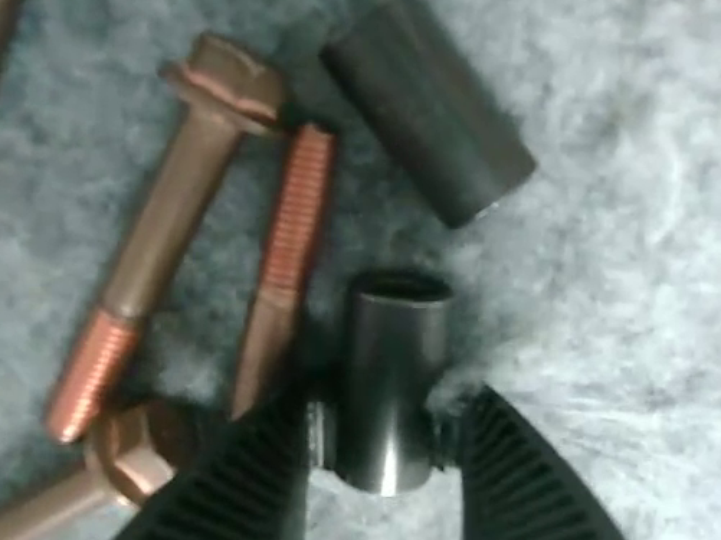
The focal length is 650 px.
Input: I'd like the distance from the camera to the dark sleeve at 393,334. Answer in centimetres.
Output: 10.2 centimetres
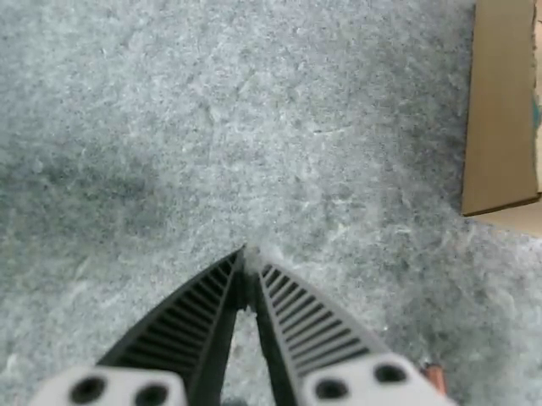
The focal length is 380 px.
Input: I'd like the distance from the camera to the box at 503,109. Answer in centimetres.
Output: 19.8 centimetres
